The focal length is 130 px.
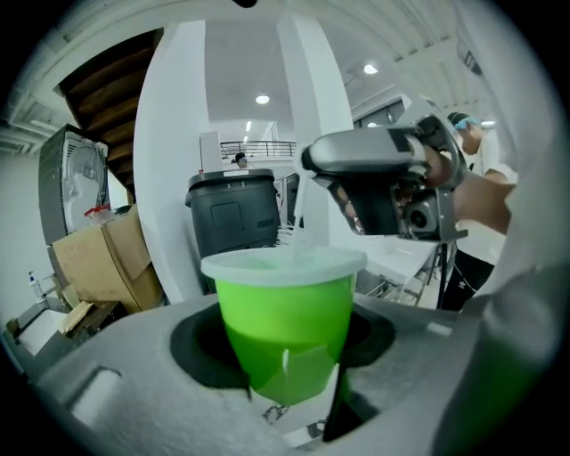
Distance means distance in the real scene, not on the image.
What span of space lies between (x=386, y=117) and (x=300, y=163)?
6.805 m

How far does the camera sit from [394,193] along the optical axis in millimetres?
116

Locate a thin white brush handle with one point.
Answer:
(301,196)

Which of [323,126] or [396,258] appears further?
[396,258]

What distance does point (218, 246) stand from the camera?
70.2cm

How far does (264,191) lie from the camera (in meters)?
0.795

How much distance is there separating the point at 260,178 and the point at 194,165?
1074mm

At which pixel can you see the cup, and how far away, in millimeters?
[288, 316], 54 millimeters

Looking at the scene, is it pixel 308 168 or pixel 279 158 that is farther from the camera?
pixel 279 158

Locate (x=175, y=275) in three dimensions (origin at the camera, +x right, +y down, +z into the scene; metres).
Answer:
(-0.588, 0.262, 0.571)

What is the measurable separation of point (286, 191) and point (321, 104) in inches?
32.42

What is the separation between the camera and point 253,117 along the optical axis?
4.270 meters

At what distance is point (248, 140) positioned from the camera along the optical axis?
4.682m

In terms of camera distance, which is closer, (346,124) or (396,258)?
(346,124)

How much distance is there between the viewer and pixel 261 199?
78.7cm

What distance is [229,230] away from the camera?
715 mm

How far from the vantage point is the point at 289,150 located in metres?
5.261

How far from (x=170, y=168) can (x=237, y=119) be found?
5.194 meters

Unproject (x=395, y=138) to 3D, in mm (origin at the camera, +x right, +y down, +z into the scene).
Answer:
(80, -64, 71)
